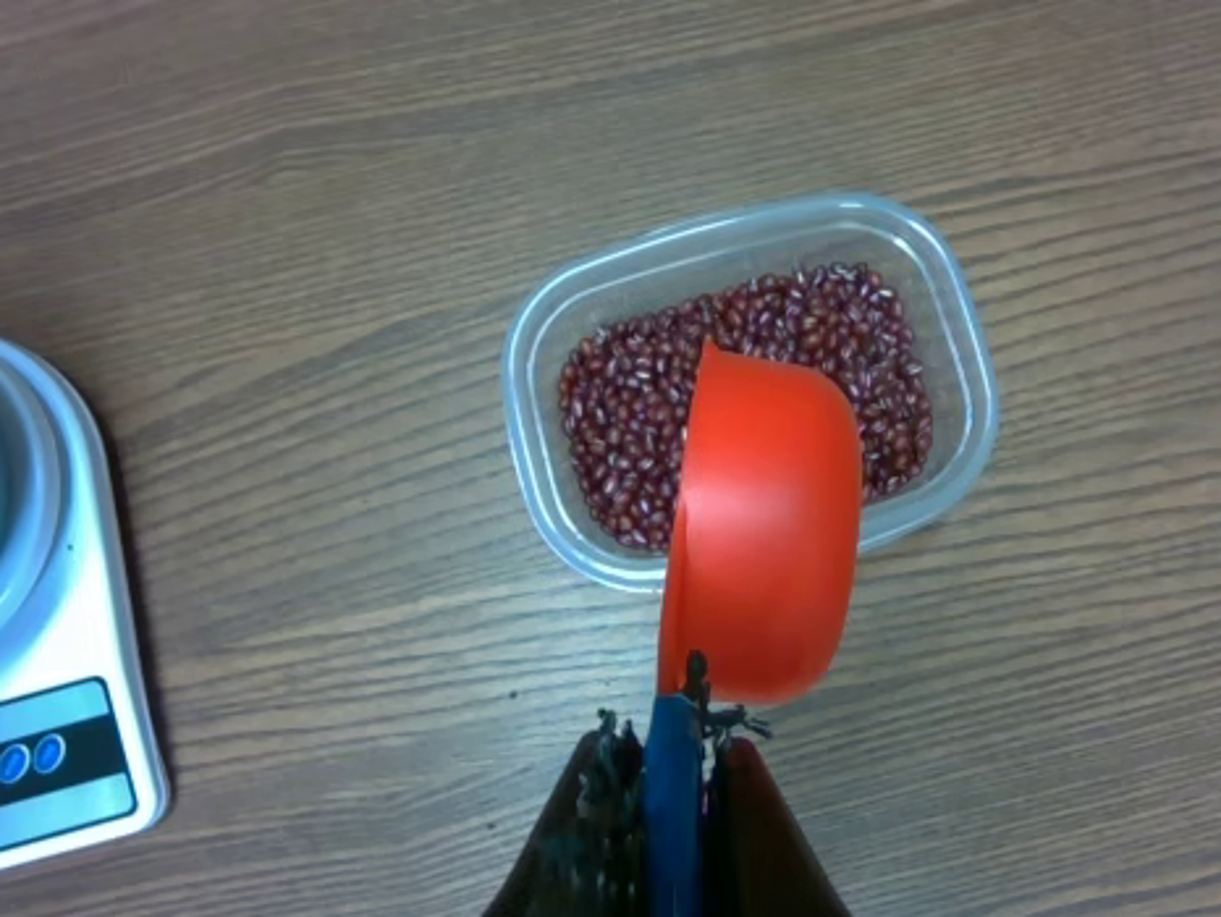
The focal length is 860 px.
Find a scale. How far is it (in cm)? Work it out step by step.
Location: (11, 750)
Endpoints: (17, 347), (17, 865)
Size in pixels = 865 - 347 = 518 px
Real size ≈ 20.4 cm
Depth = focal length * real size / size in pixels = 860 * 20.4 / 518 = 33.9 cm
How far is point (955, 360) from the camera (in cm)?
28.2
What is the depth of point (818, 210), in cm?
28.7
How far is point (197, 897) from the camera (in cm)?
33.4
